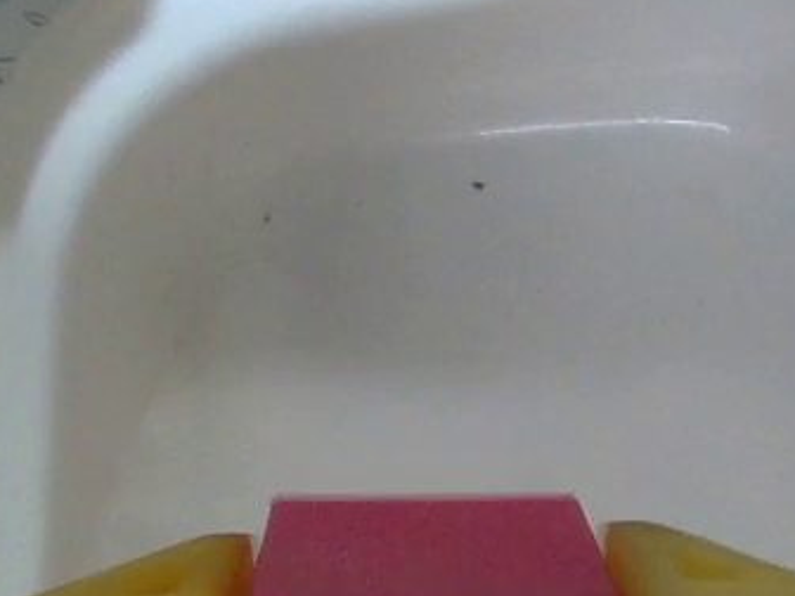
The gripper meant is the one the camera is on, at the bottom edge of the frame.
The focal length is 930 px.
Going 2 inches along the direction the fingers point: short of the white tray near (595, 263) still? Yep.
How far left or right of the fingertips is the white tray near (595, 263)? Right 1.3 inches.
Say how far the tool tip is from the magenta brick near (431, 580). Roughly 0.5 inches.
